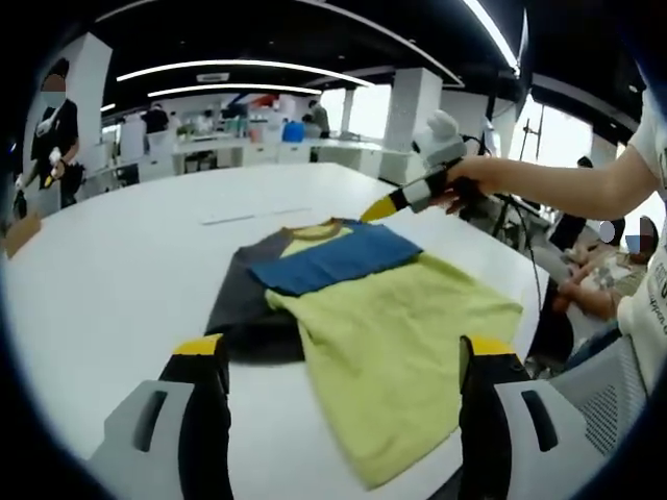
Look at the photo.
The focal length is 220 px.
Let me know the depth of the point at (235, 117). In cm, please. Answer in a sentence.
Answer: Along the camera's viewing axis, the point at (235, 117) is 470.0 cm out.
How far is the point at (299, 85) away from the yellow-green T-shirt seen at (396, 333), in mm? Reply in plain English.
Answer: Straight-line distance, the point at (299, 85) to the yellow-green T-shirt seen at (396, 333): 6955 mm.
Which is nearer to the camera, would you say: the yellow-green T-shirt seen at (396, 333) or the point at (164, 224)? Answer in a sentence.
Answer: Of the yellow-green T-shirt seen at (396, 333) and the point at (164, 224), the shallower in depth is the yellow-green T-shirt seen at (396, 333).
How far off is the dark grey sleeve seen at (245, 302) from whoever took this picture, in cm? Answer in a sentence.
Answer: From where the picture was taken, the dark grey sleeve seen at (245, 302) is about 24.9 cm away.
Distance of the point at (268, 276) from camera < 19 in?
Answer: Yep.
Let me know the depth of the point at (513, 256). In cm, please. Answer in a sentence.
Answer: The point at (513, 256) sits 49.8 cm from the camera.
